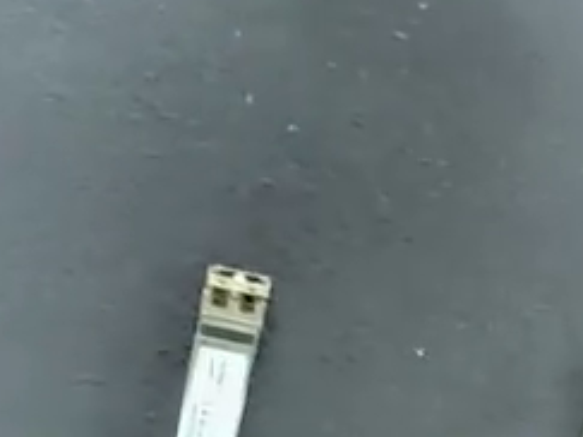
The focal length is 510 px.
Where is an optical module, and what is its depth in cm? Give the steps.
Pixel: (217, 385)
Endpoints: (186, 377), (247, 391)
Size in pixels = sqrt((247 - 186)**2 + (391 - 377)**2) = 63 px
Actual size ~ 1.4 cm
Distance = focal length * actual size / size in pixels = 510 * 1.4 / 63 = 11.3 cm
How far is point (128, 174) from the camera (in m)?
0.116
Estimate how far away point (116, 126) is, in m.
0.116
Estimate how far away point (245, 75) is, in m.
0.113
